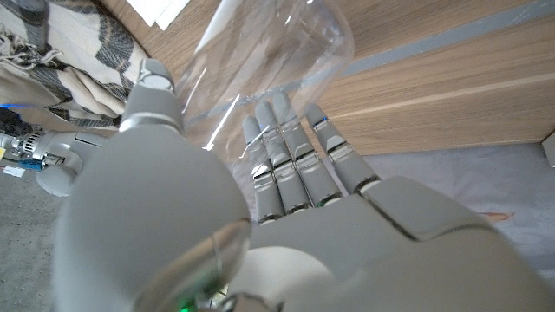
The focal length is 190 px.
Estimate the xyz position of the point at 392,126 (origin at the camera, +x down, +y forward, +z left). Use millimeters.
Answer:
(-59, 368, -227)

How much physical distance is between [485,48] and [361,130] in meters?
0.194

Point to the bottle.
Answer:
[259,60]

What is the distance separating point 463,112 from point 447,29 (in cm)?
16.3

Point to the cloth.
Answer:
[70, 74]

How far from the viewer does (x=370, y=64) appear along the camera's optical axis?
25.9cm

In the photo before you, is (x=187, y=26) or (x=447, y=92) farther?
(x=447, y=92)

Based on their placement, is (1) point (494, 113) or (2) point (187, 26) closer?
(2) point (187, 26)

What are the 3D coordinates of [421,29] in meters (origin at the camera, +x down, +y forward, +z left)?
(-0.132, 0.210, -0.161)

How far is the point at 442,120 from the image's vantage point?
1.085ft

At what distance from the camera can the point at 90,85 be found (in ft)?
1.201

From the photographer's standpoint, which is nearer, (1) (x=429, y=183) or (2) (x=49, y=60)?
(2) (x=49, y=60)

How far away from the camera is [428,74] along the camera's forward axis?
25.7 centimetres

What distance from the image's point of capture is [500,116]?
30.1cm

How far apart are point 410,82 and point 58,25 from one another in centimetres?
48.3

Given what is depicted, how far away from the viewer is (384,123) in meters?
0.363

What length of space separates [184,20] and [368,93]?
27.7 centimetres

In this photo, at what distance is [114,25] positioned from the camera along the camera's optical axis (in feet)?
0.824

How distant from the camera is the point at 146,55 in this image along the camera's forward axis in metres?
0.303
